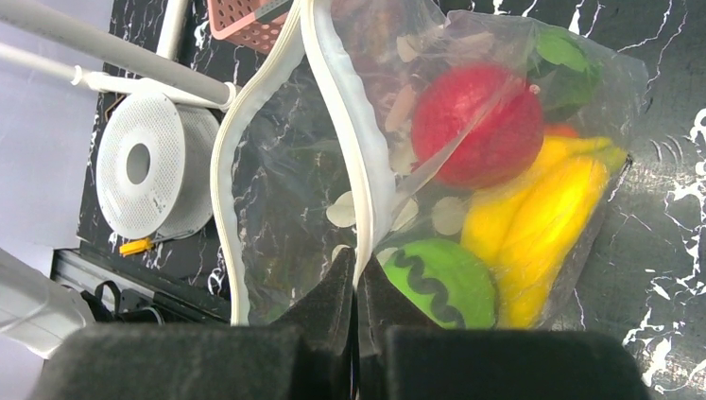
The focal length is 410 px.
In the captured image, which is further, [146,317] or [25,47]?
[25,47]

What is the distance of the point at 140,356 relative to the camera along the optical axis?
33 millimetres

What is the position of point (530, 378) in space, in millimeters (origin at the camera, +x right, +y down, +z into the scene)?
(14, 14, 31)

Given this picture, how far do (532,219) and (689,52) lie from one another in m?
0.194

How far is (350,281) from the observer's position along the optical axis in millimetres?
110

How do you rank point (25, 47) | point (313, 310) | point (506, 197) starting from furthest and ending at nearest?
point (25, 47) → point (506, 197) → point (313, 310)

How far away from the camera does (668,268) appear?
0.977 ft

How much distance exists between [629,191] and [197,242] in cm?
50.8

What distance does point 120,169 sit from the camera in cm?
56.2

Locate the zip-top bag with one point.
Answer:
[404,47]

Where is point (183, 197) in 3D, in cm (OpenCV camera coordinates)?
(-20.9, -0.3, 51.1)

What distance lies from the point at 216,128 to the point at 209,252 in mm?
170

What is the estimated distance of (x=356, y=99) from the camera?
126mm

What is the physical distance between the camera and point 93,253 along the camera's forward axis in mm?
712

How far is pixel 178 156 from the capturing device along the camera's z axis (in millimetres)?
499

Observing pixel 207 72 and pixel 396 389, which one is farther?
pixel 207 72

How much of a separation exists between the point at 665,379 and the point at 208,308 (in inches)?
19.63

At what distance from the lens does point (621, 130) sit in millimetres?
317
